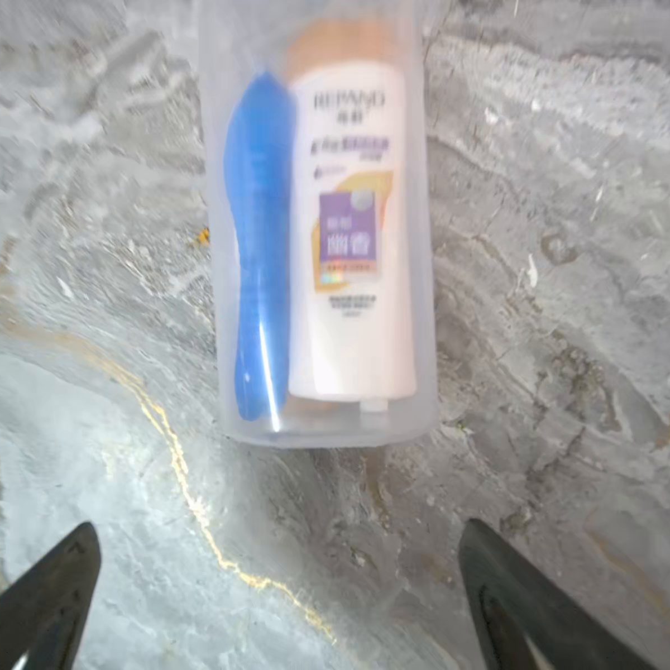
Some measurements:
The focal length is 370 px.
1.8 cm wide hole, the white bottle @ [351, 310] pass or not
no
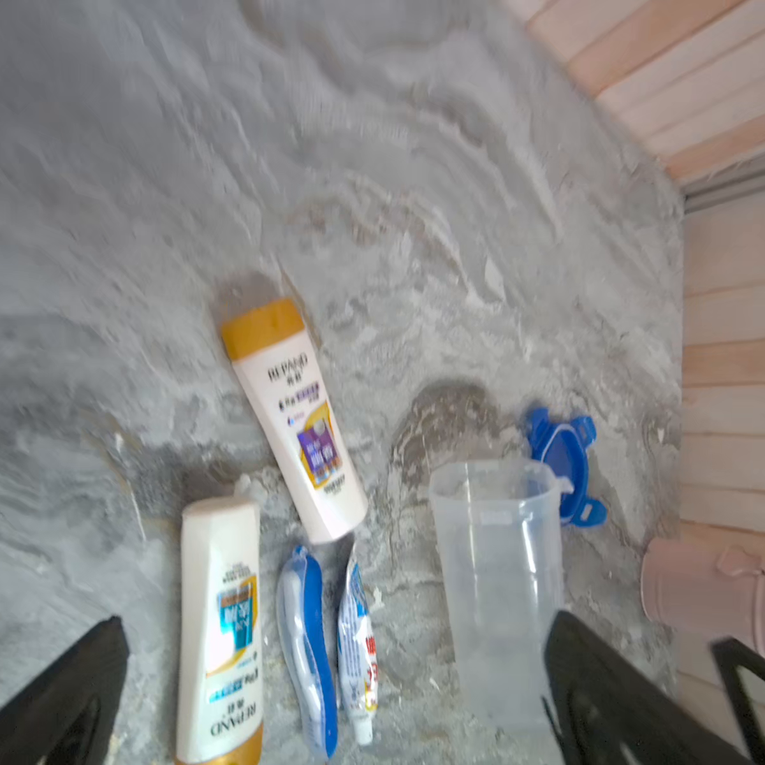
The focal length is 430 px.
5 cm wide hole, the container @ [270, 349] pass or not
yes
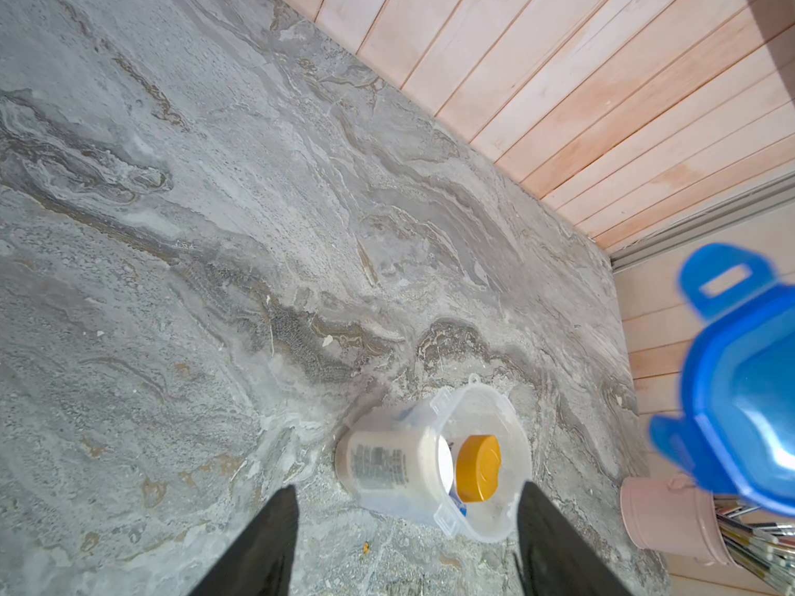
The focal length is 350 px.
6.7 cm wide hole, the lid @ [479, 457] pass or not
yes
